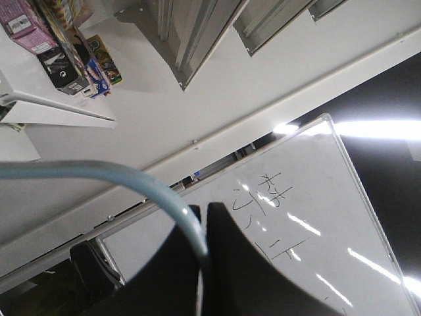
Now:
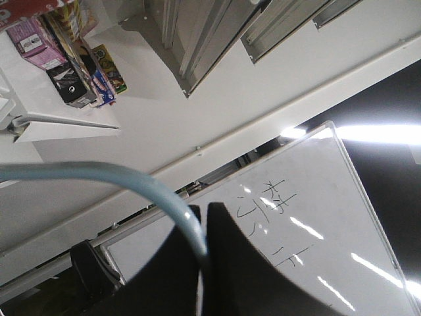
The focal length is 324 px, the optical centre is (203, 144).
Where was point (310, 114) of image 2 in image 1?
[307, 108]
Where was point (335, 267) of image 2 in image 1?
[331, 260]
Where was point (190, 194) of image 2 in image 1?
[186, 187]
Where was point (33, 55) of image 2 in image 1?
[21, 37]
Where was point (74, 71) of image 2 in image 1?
[64, 55]
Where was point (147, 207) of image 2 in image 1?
[143, 201]
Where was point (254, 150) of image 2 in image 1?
[251, 144]
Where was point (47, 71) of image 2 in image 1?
[38, 55]
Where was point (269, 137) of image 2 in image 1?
[266, 131]
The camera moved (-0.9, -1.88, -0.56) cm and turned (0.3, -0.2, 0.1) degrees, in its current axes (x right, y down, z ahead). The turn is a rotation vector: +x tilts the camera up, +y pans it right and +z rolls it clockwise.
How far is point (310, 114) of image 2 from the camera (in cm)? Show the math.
In image 1: (307, 108)
Lens distortion: small
With the camera's turn undone = (307, 108) rotated by (-0.3, 0.2, -0.1) degrees = (308, 109)
Shift in y = 109 - 114 = -5 px, too small to triangulate
Estimated depth ≈ 140.6 cm
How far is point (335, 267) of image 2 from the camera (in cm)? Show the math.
In image 1: (331, 260)
Lens distortion: small
With the camera's turn undone = (331, 260) rotated by (-0.3, 0.2, -0.1) degrees = (333, 262)
Shift in y = 262 - 267 = -5 px, too small to triangulate
Estimated depth ≈ 111.0 cm
